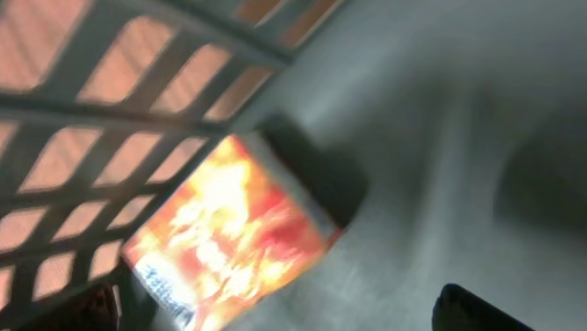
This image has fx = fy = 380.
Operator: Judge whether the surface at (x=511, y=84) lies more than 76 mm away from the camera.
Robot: yes
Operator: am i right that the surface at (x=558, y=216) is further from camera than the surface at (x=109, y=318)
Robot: yes
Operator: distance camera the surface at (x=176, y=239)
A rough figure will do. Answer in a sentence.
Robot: The surface at (x=176, y=239) sits 137 mm from the camera.
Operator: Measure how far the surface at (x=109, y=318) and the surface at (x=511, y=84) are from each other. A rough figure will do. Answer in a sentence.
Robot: The actual distance between the surface at (x=109, y=318) and the surface at (x=511, y=84) is close to 134 mm.
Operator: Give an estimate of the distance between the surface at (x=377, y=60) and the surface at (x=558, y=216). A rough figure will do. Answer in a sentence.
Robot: distance from the surface at (x=377, y=60) to the surface at (x=558, y=216) is roughly 76 mm
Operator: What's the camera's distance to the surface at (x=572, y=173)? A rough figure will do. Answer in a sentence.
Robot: Judging by eye, the surface at (x=572, y=173) is 118 mm from the camera.
